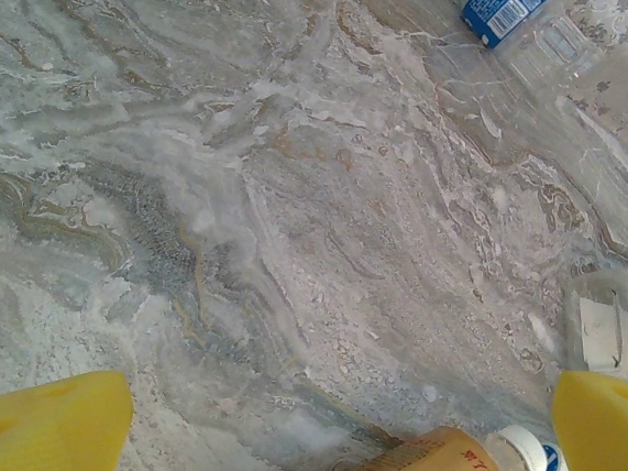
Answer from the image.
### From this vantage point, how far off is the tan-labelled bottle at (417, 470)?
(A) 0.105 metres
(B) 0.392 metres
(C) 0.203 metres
C

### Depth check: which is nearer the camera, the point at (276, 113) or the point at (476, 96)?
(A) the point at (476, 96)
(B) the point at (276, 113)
B

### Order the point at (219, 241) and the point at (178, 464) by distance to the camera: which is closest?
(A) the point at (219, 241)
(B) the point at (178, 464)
B

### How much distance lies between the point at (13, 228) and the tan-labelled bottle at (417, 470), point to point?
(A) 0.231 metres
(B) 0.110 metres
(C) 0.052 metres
A

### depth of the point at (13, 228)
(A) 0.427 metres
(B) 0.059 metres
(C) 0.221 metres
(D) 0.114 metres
C

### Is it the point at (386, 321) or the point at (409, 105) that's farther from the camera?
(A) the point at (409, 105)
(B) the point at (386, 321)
A

